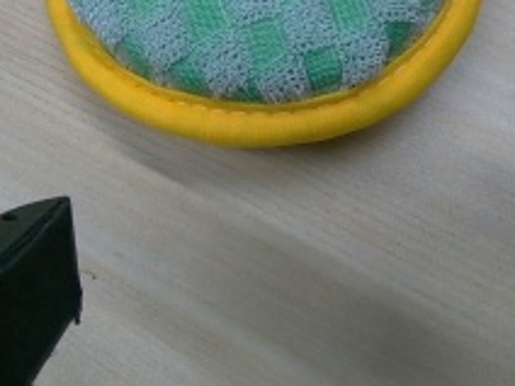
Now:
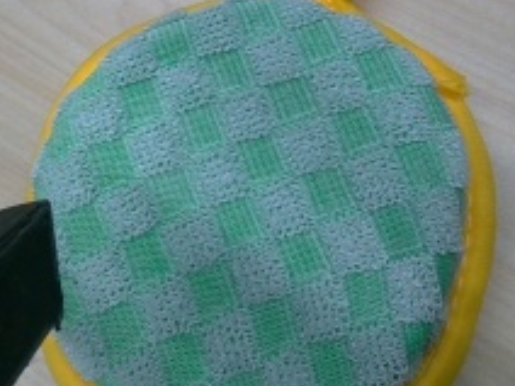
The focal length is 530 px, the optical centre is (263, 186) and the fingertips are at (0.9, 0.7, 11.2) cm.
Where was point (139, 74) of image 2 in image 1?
out of view
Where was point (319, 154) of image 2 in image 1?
out of view
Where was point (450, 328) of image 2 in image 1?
[457, 0]
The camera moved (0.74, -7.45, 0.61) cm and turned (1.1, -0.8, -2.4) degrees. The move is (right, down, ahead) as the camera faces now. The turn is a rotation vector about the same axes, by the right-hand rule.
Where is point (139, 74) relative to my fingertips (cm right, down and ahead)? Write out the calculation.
Match in image 1: out of view, so can't triangulate
Depth ≈ 12.2 cm
Right of the camera = (x − centre x) × depth / focal length = (139 − 263) × 12.2 / 530 = -2.9 cm
Down from the camera = (y − centre y) × depth / focal length = (74 − 186) × 12.2 / 530 = -2.6 cm
Offset = (right, down, depth) − fingertips = (-2.9, -2.6, 12.2) − (0.9, 0.7, 11.2) = (-3.8, -3.3, 1.0) cm
Between the fingers? no
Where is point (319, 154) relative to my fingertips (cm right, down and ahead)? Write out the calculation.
Match in image 1: out of view, so can't triangulate
Depth ≈ 11.8 cm
Right of the camera = (x − centre x) × depth / focal length = (319 − 263) × 11.8 / 530 = 1.2 cm
Down from the camera = (y − centre y) × depth / focal length = (154 − 186) × 11.8 / 530 = -0.7 cm
Offset = (right, down, depth) − fingertips = (1.2, -0.7, 11.8) − (0.9, 0.7, 11.2) = (0.3, -1.4, 0.6) cm
Between the fingers? maybe
